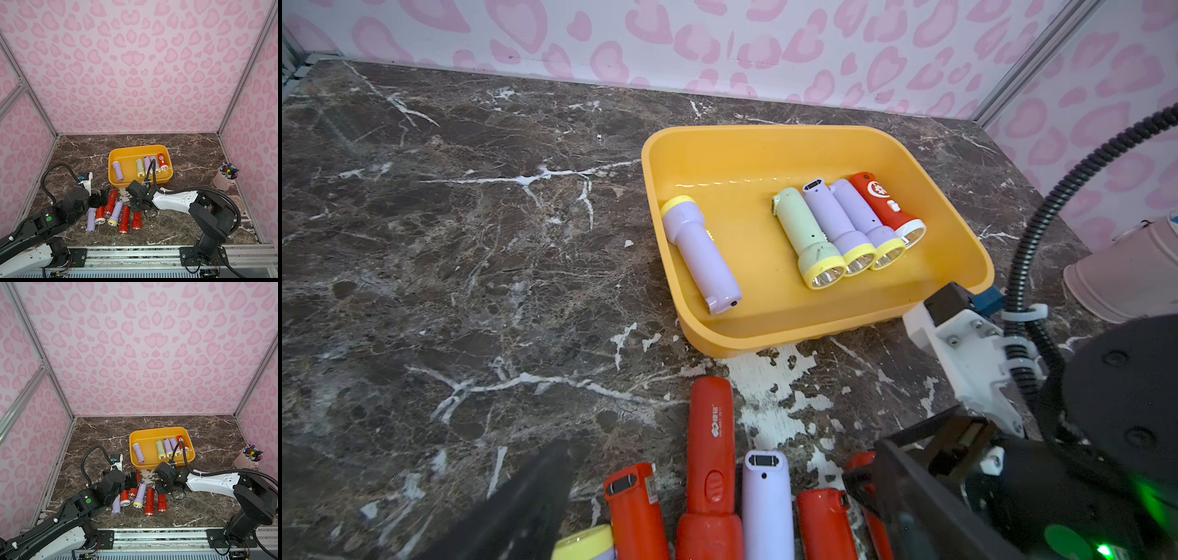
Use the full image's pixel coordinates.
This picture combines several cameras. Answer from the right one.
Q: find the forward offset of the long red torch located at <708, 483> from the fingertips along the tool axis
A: 69 mm.
